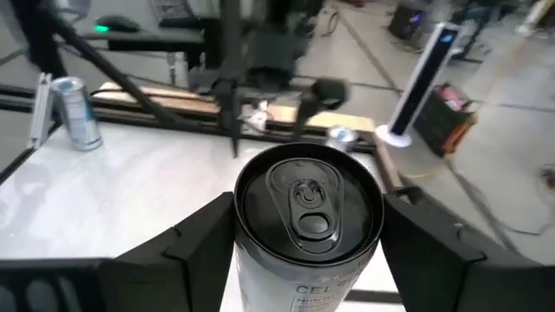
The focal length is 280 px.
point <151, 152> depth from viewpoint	590 millimetres.
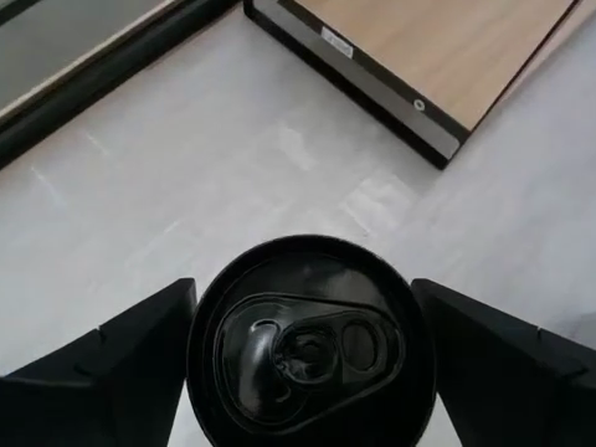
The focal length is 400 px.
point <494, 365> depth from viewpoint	75 millimetres.
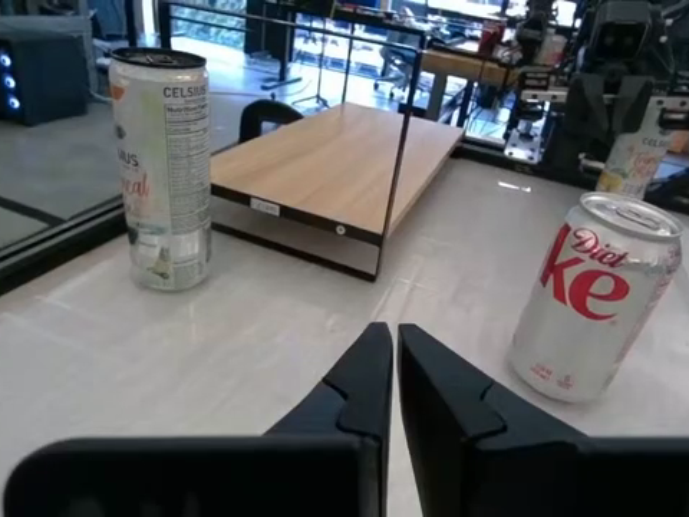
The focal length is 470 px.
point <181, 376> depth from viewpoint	282 millimetres.
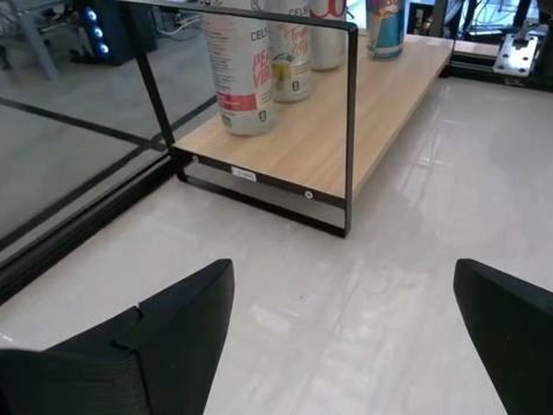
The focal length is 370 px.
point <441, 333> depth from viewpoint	262 millimetres.
